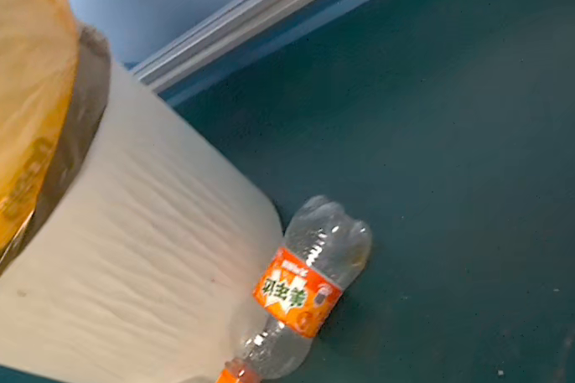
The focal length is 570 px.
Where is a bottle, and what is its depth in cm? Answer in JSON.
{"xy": [322, 257], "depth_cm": 40.3}
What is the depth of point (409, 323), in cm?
38.5
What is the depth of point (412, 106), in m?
0.473
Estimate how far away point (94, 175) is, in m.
0.352
